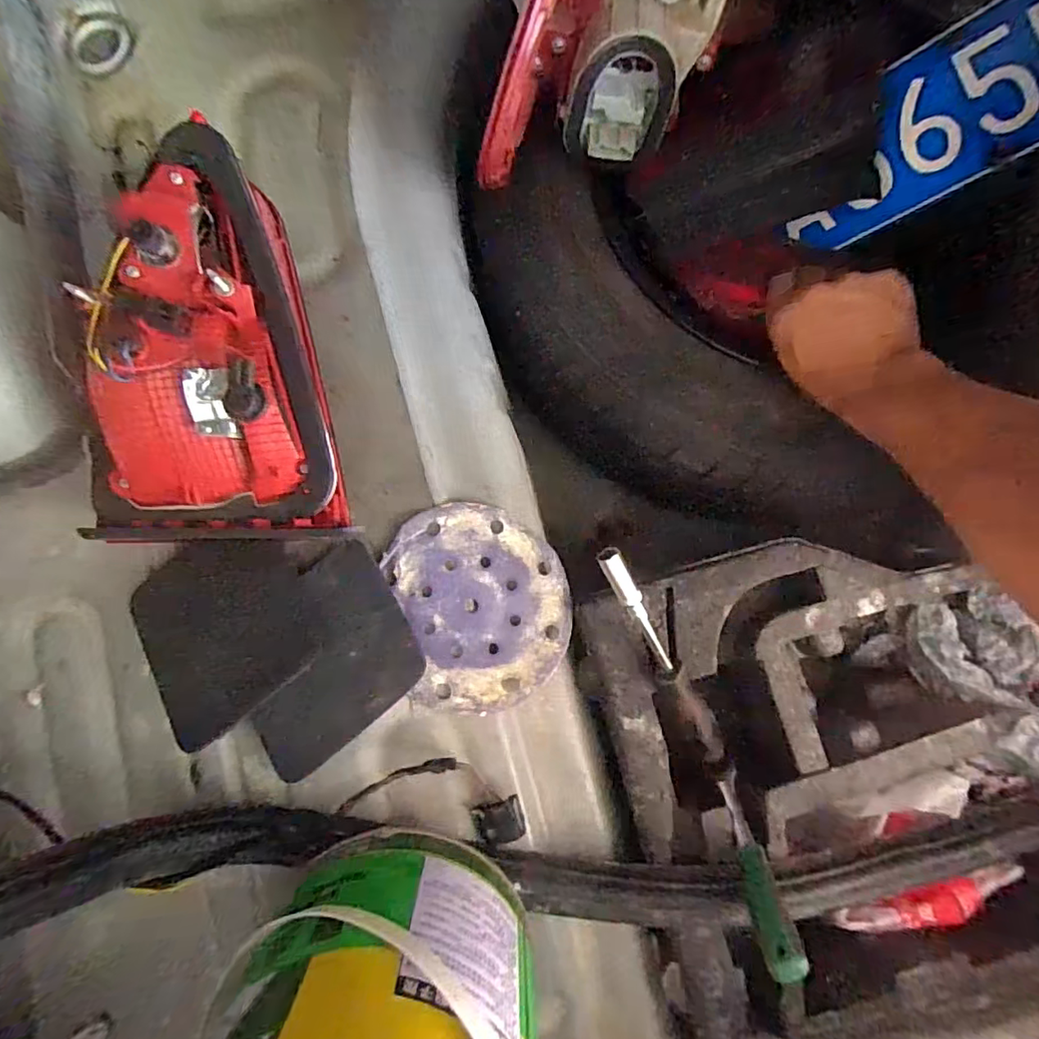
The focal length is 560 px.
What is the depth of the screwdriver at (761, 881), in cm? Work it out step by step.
Edges: (717, 779), (795, 984)
Real size parallel to the image plane ~ 13.4 cm
Size in the image = sqrt((795 - 717)**2 + (984 - 779)**2) = 219 px
Depth = focal length * real size / size in the image = 560 * 13.4 / 219 = 34.3 cm
